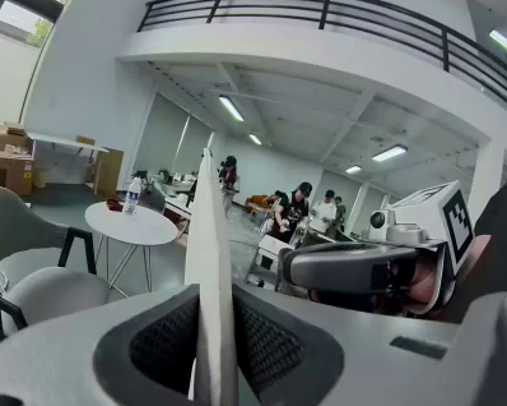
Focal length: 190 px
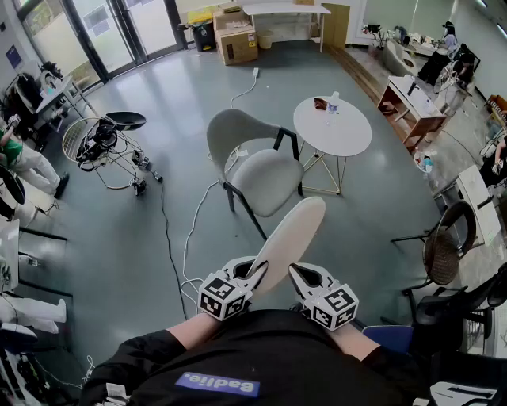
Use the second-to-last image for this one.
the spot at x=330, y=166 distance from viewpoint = 5.44 meters.
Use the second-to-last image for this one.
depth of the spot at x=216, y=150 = 5.41 meters.
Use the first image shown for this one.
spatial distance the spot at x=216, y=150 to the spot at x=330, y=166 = 3.33 meters.
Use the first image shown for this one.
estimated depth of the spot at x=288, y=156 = 5.41 meters.
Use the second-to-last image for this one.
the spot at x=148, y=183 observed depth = 4.15 meters.
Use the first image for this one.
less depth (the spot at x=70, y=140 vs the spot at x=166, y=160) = The spot at x=70, y=140.
